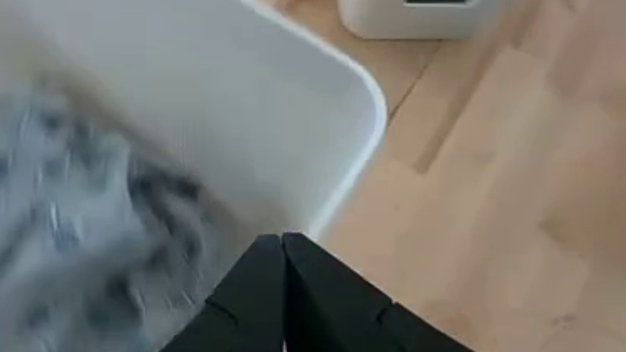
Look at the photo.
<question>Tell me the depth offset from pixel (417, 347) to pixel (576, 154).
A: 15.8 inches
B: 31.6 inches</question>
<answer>A</answer>
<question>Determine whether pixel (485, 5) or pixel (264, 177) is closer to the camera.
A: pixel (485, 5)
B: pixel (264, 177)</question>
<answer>B</answer>
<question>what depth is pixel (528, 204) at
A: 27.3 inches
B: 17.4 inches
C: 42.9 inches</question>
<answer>B</answer>
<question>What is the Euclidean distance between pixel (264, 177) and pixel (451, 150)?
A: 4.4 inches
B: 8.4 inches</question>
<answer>B</answer>
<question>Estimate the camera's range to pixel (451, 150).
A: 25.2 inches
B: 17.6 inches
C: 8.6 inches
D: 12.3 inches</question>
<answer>B</answer>
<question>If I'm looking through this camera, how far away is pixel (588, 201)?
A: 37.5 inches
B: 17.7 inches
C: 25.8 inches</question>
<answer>B</answer>
